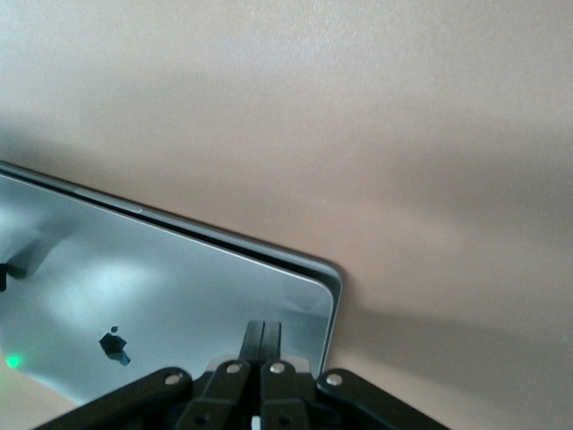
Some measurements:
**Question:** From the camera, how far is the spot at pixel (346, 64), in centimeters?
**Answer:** 14.4 cm

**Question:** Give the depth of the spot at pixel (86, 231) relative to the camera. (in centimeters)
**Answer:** 22.5 cm

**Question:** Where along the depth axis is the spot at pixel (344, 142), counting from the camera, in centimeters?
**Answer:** 15.4 cm

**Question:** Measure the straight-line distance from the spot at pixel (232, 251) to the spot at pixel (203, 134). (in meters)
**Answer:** 0.063 m

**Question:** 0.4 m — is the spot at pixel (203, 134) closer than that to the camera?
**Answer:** yes

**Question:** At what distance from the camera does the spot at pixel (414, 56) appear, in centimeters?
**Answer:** 13.4 cm

